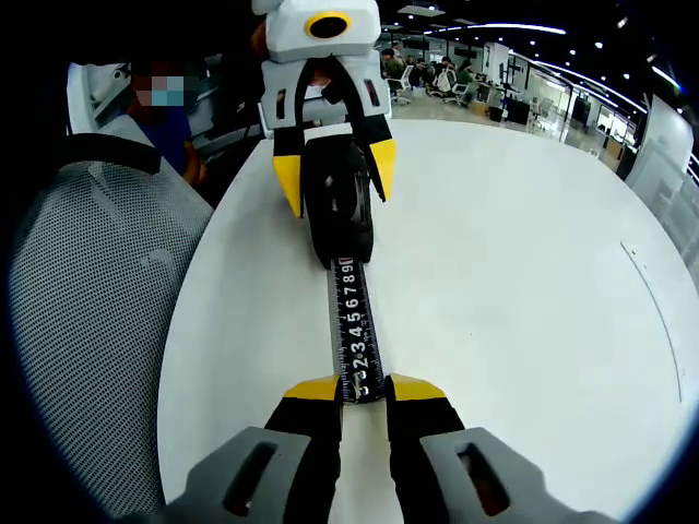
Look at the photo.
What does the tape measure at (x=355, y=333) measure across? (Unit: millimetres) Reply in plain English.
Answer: The tape measure at (x=355, y=333) is approximately 24 mm in width.
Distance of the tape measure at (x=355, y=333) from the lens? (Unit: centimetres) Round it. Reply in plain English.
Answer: Looking through the camera, the tape measure at (x=355, y=333) is about 14 cm away.
